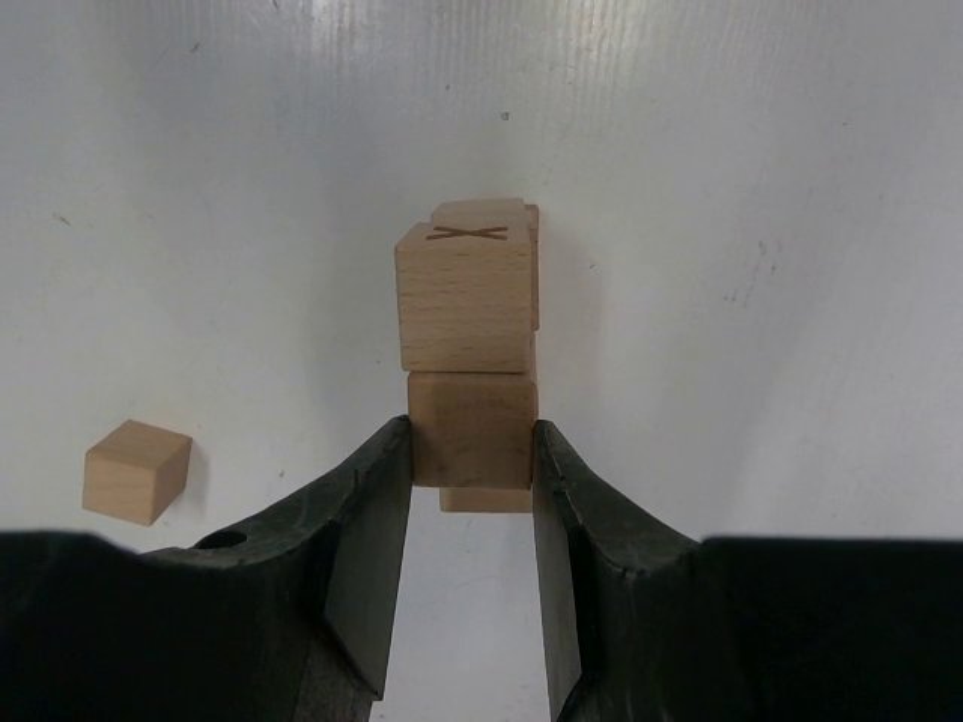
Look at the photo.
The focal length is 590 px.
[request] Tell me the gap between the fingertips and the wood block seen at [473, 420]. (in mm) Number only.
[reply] 7
